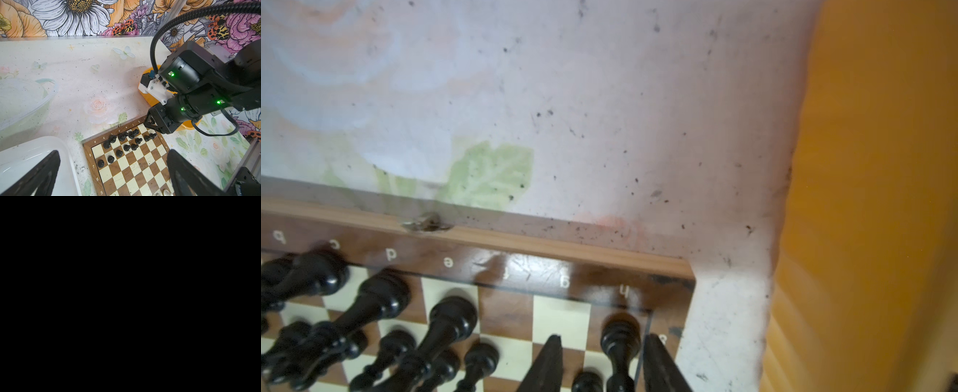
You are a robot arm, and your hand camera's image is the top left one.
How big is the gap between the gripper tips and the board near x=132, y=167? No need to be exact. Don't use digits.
Twenty-four centimetres.

